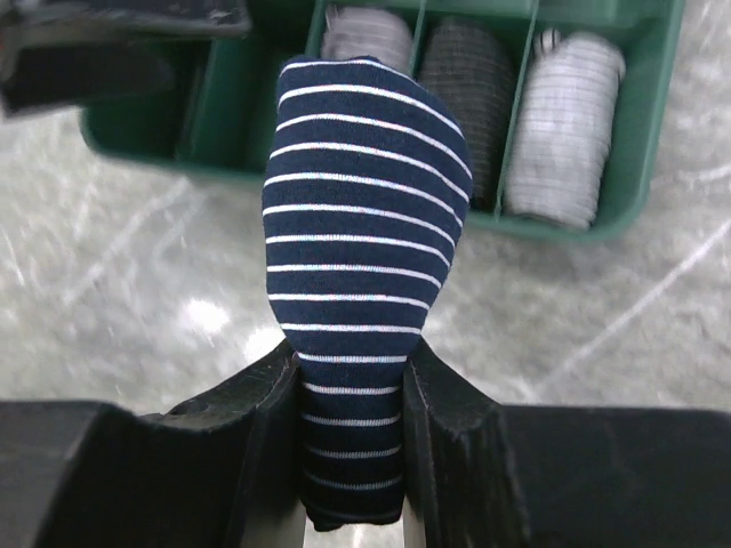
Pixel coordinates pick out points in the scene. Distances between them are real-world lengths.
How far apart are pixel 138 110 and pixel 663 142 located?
345 mm

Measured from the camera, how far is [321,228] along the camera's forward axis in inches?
3.81

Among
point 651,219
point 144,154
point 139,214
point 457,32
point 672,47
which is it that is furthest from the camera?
point 139,214

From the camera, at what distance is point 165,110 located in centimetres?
32.6

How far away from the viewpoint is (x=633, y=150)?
22.1 centimetres

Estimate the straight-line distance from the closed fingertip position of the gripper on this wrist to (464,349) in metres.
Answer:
0.16

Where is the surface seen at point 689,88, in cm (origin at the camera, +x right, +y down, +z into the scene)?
(19.9, -11.6, 28.1)

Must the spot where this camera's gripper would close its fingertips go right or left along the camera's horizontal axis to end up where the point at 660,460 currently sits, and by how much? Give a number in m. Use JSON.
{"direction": "right", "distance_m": 0.025}

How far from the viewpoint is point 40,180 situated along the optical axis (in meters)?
0.36

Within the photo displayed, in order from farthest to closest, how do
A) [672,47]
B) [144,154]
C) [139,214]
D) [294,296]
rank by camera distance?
[139,214]
[144,154]
[672,47]
[294,296]

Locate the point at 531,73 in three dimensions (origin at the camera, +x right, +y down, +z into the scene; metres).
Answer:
(0.087, -0.109, 0.246)

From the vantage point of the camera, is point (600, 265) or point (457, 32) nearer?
point (457, 32)

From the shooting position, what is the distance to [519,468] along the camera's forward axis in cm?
3.1

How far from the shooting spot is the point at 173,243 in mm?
336

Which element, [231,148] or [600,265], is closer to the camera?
[600,265]

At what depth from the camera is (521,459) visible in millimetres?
31

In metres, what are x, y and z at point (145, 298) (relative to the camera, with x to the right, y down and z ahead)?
(-0.173, 0.020, 0.338)

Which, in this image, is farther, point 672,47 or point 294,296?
point 672,47

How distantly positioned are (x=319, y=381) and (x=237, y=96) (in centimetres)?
26.1

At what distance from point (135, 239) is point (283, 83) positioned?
288mm

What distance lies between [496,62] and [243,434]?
0.25 meters

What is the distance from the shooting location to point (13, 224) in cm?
36.2

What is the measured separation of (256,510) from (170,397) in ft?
0.99

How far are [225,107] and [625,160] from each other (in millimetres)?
239

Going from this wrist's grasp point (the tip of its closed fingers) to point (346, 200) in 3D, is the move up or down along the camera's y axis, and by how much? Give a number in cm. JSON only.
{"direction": "up", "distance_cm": 3.4}

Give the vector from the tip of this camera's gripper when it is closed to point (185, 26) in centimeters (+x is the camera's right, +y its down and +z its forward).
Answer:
(-6.2, -10.5, 0.8)

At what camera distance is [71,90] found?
216 millimetres
